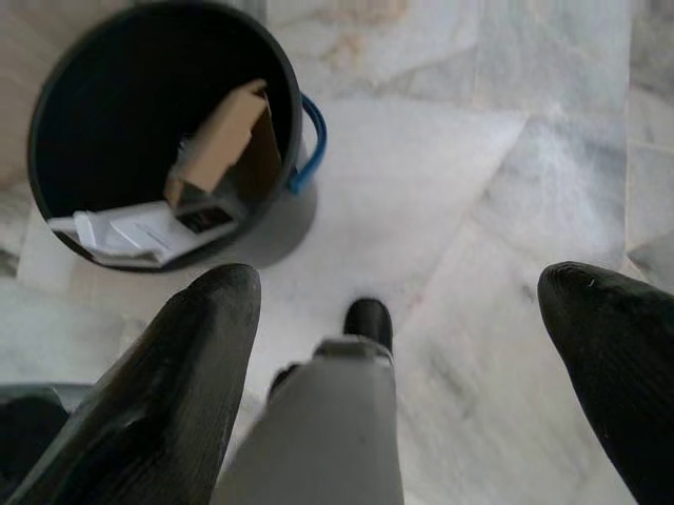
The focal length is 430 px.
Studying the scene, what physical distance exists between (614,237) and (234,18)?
22.68 inches

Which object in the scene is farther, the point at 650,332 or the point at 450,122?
the point at 450,122

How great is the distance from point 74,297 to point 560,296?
0.788 meters

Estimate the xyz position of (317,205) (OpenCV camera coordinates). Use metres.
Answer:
(-0.029, -0.061, 0.659)

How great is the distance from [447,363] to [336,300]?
185 millimetres

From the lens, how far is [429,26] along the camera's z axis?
0.665 metres

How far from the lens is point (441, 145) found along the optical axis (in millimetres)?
648

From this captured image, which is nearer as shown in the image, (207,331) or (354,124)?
(207,331)

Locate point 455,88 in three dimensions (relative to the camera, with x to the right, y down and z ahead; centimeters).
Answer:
(18.3, -24.0, 65.4)

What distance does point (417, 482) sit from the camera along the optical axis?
60.6 centimetres

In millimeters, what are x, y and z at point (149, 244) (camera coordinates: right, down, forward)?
(-167, -1, 380)

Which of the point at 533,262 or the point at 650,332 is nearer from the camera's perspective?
the point at 650,332

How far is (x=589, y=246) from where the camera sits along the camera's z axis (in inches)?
24.15

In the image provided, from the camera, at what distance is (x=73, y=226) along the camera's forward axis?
0.359m

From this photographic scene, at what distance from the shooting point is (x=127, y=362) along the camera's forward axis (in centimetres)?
6.2

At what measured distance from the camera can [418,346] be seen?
2.046ft

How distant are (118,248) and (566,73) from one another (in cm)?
65.0

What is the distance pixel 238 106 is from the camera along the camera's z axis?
415mm

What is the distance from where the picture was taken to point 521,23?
649 mm

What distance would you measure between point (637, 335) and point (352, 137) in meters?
0.625

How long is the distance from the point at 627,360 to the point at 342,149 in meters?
0.618
